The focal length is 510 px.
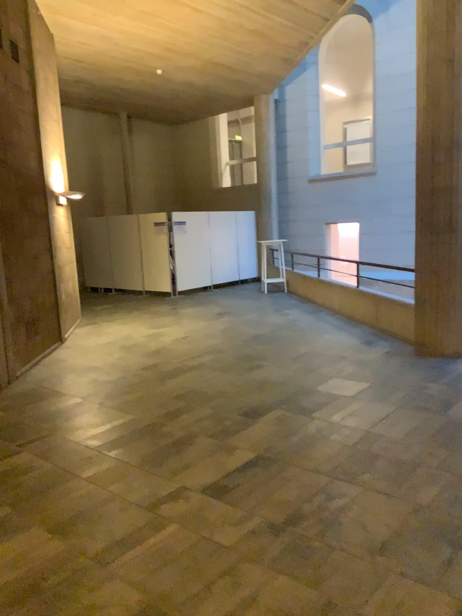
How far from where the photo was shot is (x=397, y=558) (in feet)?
7.50

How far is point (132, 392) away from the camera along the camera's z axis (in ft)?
15.6

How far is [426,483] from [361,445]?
60 cm

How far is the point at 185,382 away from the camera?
4.94 metres

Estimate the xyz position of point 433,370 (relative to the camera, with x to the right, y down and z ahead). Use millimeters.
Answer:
(1975, 674, 4930)

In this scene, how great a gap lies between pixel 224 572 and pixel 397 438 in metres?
1.76

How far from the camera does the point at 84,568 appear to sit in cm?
231

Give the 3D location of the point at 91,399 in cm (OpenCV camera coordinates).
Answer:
(-125, 89, 459)

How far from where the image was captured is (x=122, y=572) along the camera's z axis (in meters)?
2.27

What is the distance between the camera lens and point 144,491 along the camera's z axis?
117 inches

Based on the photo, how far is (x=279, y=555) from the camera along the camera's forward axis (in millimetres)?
2334

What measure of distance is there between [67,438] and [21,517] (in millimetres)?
1042

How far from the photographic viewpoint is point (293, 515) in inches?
104

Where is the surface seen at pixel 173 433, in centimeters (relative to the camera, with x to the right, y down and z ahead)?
(-43, 99, 380)

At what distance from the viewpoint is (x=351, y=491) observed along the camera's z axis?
2.87 meters

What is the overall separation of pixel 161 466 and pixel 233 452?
499 mm

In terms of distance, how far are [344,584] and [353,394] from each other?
239 centimetres
